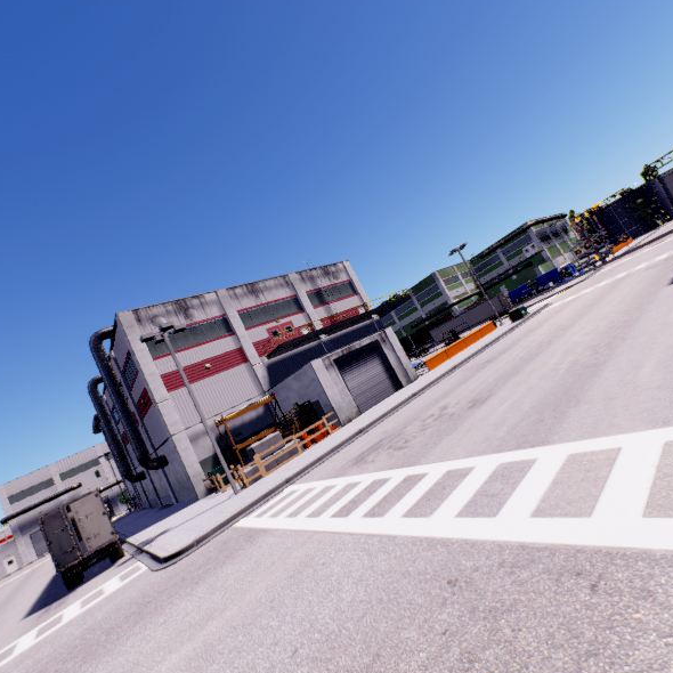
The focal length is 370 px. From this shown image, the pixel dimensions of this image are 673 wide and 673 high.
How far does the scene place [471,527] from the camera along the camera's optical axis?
19.1 ft

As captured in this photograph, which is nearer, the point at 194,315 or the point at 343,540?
the point at 343,540

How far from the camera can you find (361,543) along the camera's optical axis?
23.7 feet

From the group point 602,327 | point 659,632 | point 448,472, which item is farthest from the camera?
point 602,327

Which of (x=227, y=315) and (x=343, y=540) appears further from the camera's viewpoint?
(x=227, y=315)

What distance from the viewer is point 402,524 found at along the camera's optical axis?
7.13 metres

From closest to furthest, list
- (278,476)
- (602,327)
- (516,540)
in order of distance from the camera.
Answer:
(516,540) → (602,327) → (278,476)

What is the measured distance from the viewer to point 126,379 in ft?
108

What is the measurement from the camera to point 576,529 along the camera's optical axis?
4609 mm

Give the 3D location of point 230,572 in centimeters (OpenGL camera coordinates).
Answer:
(-271, -604, -933)

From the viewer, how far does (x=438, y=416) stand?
1443 centimetres

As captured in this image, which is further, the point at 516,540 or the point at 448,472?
the point at 448,472

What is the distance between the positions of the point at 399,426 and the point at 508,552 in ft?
38.7

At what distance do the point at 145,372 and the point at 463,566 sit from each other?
26.6 metres

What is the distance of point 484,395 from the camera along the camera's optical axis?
555 inches

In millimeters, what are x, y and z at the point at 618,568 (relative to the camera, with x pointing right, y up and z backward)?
(2871, -2371, -3773)

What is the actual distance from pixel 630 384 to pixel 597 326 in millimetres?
9140

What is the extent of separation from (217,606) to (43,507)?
85.9 metres

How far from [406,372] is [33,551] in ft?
263

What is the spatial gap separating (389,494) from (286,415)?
1747 centimetres

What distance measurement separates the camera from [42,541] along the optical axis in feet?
222

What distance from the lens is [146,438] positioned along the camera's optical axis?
107ft

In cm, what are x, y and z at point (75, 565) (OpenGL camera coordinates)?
(-1304, -1144, -1809)
